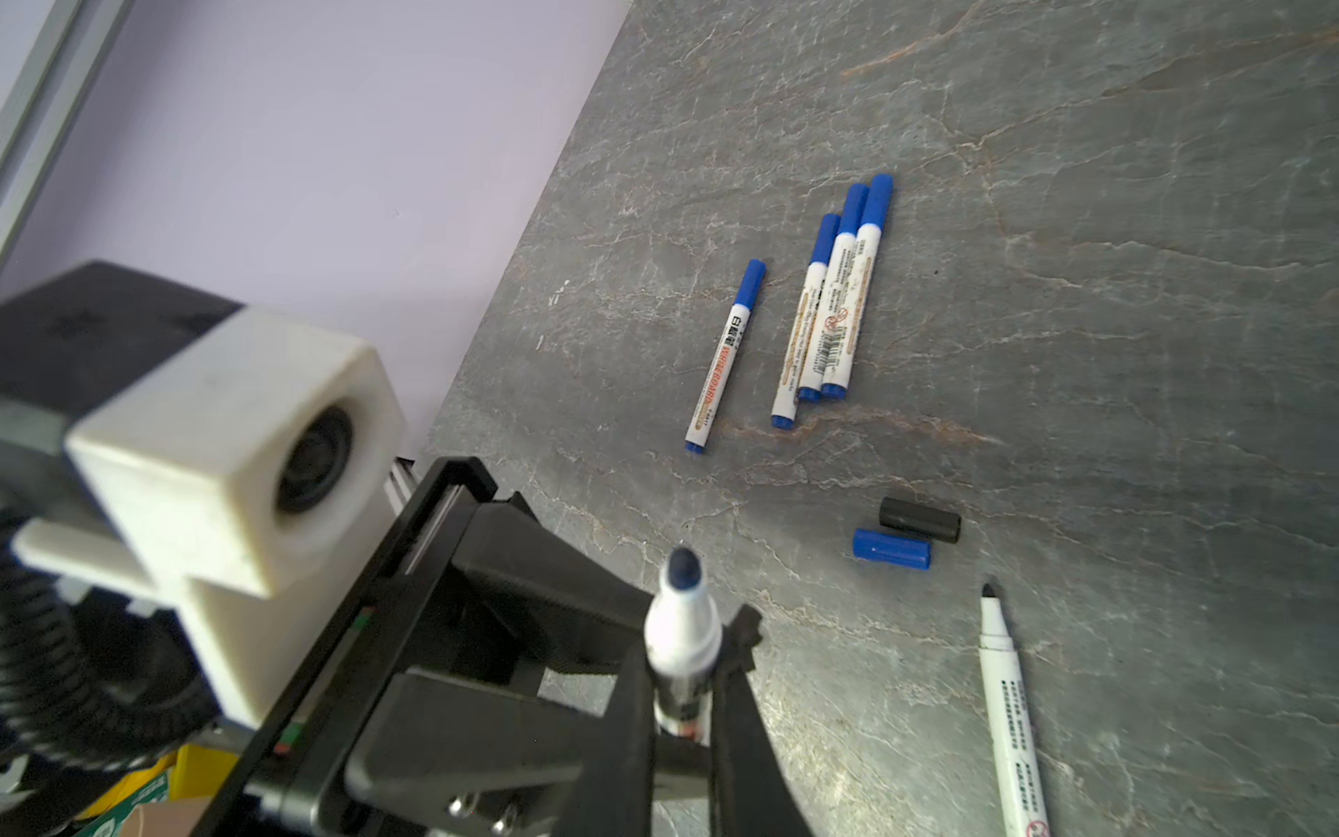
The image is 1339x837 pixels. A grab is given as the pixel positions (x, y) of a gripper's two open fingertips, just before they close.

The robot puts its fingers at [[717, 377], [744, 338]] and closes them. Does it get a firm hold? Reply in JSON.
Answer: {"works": false, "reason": "too_narrow"}

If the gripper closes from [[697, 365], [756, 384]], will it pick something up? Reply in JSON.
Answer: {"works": true}

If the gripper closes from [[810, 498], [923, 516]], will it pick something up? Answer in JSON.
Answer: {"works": false, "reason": "finger_hits_object"}

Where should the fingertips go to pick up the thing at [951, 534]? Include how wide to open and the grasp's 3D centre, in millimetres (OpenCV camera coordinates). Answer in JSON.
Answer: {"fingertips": [[899, 591], [917, 482]], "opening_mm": 51, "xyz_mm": [114, 61, 232]}

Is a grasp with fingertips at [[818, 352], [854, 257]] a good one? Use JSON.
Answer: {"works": false, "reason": "too_narrow"}

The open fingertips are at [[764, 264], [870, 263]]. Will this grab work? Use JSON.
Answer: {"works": false, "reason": "finger_hits_object"}

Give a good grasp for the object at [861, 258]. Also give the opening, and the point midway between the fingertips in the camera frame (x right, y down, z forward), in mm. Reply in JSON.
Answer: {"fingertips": [[792, 306], [886, 303]], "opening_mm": 61, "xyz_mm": [99, -58, 296]}

